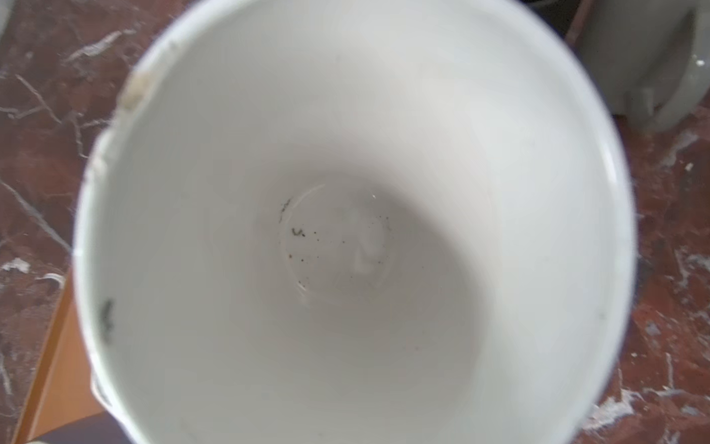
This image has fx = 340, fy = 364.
Query: How do the point at <3, 109> and the point at <70, 437> compare, which is closer to the camera? Return JSON.
Result: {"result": "point at <70, 437>"}
Query: Which is closer to where the photo was taken from, the point at <85, 408> or the point at <36, 311>? Return JSON.
Result: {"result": "point at <85, 408>"}
Query: Calculate the distance from the point at <70, 437> to the point at <3, 109>. (Unit: cm) Return JSON.
Result: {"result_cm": 48.7}
Query: Work out how far the point at <53, 377> is from the camera's viewpoint. (Unit: cm) Return JSON.
Result: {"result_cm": 34.1}
Query: Tell me whether the point at <700, 80> is closer to the camera than the point at <2, 51>. Return JSON.
Result: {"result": true}
